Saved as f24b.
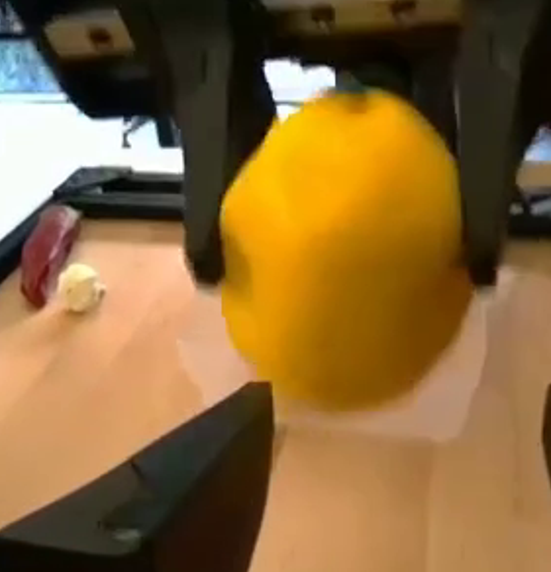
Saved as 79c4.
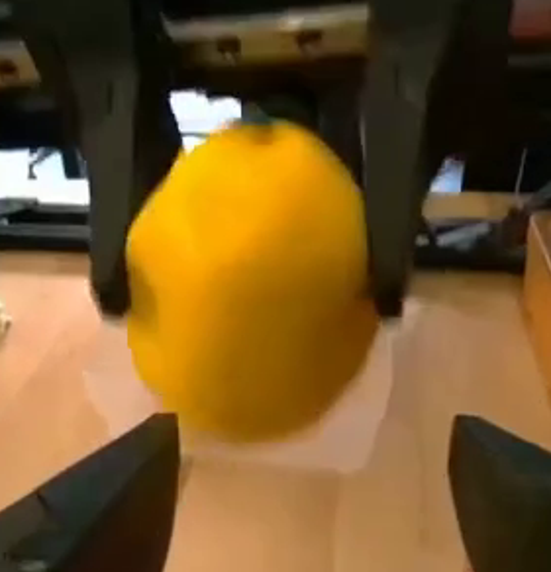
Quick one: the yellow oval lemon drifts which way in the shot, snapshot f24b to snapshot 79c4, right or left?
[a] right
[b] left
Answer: [b]
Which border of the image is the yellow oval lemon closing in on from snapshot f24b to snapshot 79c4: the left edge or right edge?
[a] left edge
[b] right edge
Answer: [a]
